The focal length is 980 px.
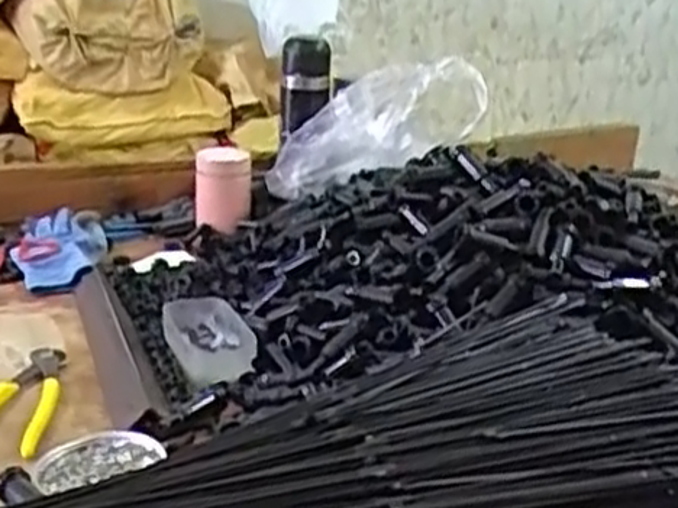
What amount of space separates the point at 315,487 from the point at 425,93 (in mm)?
634

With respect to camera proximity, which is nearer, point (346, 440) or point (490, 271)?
point (346, 440)

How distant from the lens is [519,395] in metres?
0.592

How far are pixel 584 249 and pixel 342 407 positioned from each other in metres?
0.341

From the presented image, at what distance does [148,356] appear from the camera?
859mm

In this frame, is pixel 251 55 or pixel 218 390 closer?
pixel 218 390

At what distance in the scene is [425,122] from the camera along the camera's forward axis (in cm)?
108.0

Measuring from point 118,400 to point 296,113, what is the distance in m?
0.499

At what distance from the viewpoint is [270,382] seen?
0.801 metres

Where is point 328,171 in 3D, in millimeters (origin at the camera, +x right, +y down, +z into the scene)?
(-12, -95, 1138)

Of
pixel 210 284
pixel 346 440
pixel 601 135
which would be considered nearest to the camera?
pixel 346 440

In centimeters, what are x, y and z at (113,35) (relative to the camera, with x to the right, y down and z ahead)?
(-47.9, -46.6, 212.8)

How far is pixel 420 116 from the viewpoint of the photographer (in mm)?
1081

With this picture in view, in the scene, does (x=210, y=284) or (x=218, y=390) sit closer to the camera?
(x=218, y=390)

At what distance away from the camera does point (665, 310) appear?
31.73 inches

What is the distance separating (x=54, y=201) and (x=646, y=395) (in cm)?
79.0

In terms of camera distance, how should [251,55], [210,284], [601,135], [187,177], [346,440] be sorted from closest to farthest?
1. [346,440]
2. [210,284]
3. [187,177]
4. [601,135]
5. [251,55]

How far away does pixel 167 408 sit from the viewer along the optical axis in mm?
779

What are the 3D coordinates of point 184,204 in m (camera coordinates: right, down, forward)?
(-0.188, -0.060, 1.213)

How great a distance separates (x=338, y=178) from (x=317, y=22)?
1154mm

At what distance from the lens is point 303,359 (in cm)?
81.8

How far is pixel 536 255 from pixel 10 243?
57.7cm

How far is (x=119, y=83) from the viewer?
84.36 inches
